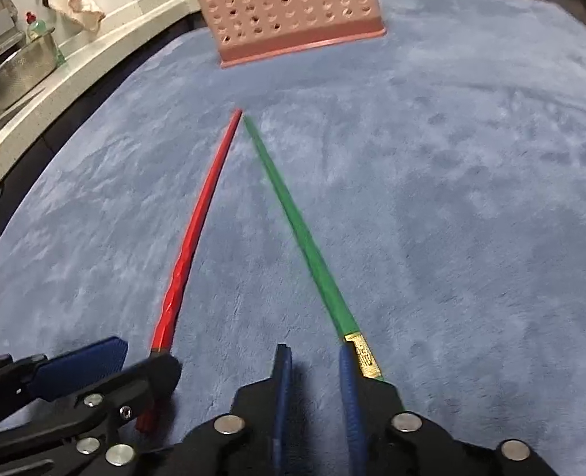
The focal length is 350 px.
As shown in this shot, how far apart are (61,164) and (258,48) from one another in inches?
10.44

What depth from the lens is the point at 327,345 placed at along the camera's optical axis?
134 mm

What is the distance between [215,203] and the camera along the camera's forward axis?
21.1 cm

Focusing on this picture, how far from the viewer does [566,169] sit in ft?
0.505

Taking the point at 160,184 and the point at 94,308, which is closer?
the point at 94,308

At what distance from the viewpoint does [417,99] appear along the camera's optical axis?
22.8 centimetres

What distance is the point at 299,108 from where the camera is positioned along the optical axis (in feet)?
0.840

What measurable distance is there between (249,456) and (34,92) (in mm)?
818

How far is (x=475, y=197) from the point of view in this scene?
0.523 feet

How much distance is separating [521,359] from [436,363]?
3.4 centimetres

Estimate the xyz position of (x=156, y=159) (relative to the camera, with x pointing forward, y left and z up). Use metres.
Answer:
(0.271, 0.111, 0.065)

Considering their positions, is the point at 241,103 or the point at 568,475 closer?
the point at 568,475

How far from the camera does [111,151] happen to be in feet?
1.040

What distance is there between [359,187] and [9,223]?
1.280ft

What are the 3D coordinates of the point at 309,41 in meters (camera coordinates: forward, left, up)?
(0.336, -0.014, 0.208)

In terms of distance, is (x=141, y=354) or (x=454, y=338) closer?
(x=454, y=338)

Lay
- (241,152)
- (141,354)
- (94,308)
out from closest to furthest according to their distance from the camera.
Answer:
(141,354) < (94,308) < (241,152)

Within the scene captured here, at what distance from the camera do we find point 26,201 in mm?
333

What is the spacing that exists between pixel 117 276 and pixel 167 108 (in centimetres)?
21.1

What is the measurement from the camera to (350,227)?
0.169 metres

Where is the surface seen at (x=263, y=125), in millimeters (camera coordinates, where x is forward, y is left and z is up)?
(254, 22, 84)

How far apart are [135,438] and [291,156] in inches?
7.07

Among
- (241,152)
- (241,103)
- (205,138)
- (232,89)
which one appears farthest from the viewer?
(232,89)
